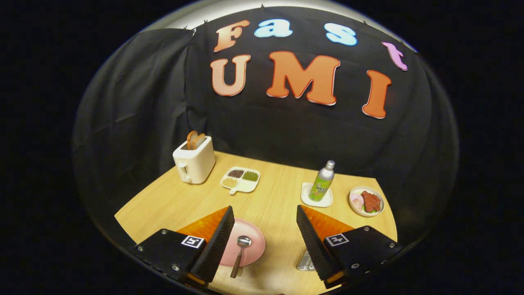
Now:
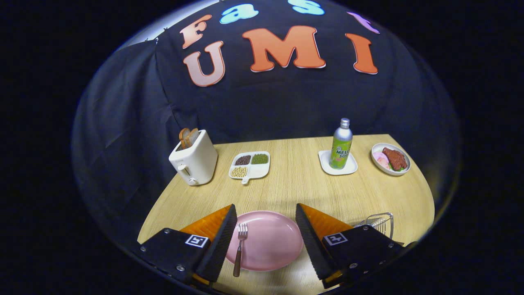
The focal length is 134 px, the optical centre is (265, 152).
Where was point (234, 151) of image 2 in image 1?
[230, 163]
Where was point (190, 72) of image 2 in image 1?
[214, 77]
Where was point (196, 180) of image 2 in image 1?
[190, 179]
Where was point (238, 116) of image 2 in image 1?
[244, 132]
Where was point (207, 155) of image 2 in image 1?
[206, 160]
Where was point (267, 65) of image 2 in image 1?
[282, 92]
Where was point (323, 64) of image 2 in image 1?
[333, 102]
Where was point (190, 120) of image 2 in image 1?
[199, 122]
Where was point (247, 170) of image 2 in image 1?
[237, 182]
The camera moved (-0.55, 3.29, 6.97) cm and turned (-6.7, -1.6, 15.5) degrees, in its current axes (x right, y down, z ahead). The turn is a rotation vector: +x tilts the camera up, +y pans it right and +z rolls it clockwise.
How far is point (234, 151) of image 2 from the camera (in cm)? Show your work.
Match in image 1: (230, 163)
Lens distortion: small
Corrected for the turn = (230, 163) rotated by (6.7, 1.6, -15.5) degrees = (236, 156)
Shift in y = 156 - 151 = 5 px, too small to triangulate
Depth by eye ≈ 65.4 cm
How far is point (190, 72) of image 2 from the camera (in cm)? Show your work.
Match in image 1: (214, 77)
Lens distortion: too large to triangulate
Depth by eye ≈ 55.2 cm
